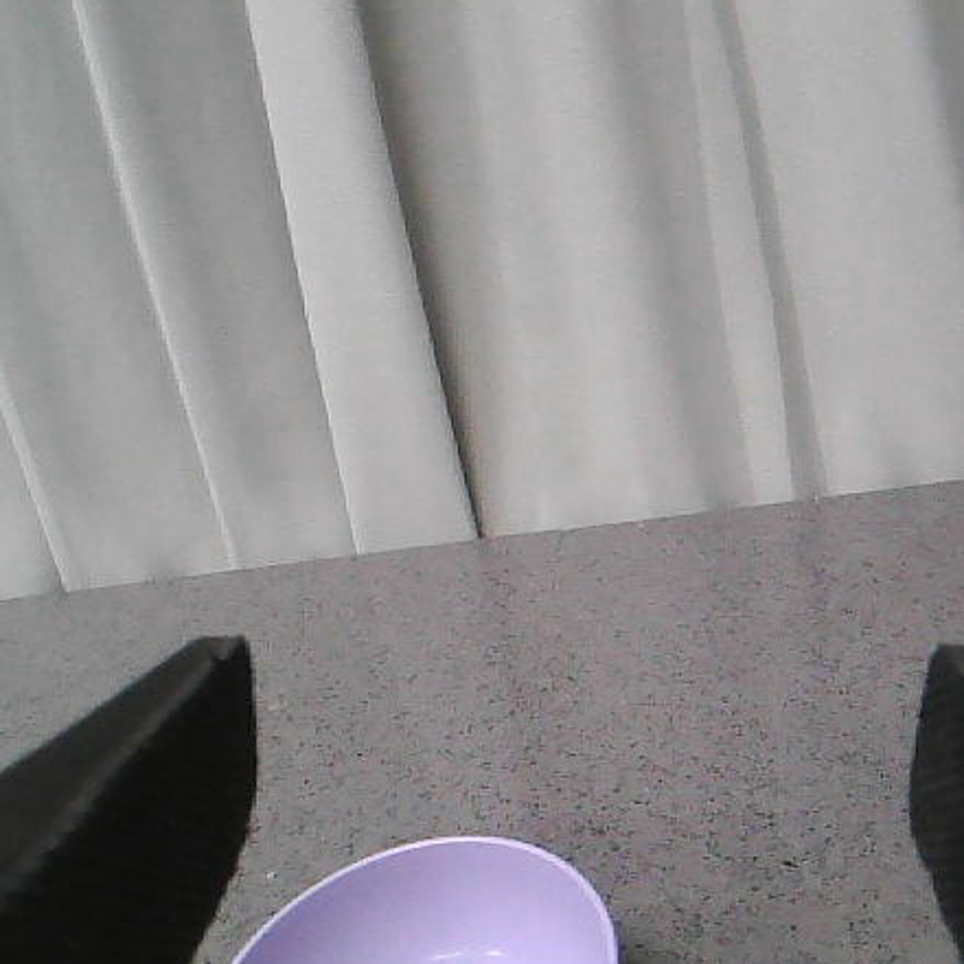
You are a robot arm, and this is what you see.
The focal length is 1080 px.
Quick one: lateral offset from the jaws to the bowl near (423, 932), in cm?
6.1 cm left.

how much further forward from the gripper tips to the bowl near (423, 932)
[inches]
8.3 in.

